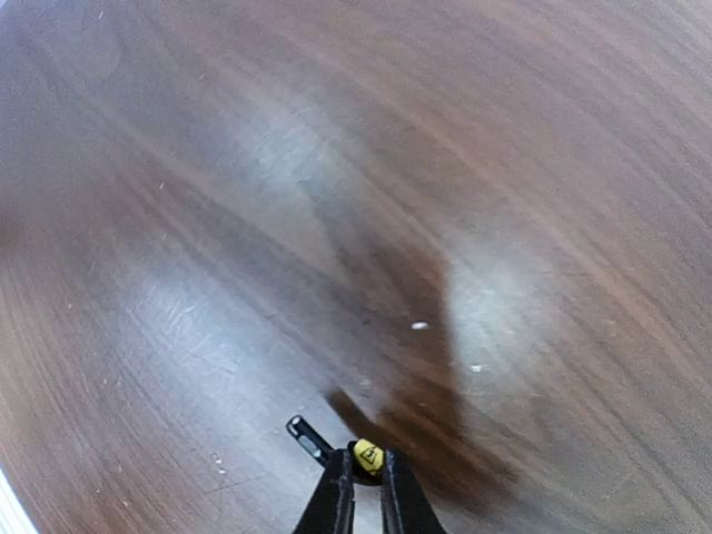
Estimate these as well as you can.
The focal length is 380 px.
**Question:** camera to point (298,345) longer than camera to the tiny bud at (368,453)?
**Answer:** yes

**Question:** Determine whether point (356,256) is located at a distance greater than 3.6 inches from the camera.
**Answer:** yes

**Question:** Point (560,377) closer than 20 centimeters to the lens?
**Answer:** yes

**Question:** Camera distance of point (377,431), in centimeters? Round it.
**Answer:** about 11 centimeters

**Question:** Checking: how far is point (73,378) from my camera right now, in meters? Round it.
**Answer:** about 0.14 meters

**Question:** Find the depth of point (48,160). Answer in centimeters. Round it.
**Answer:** about 16 centimeters

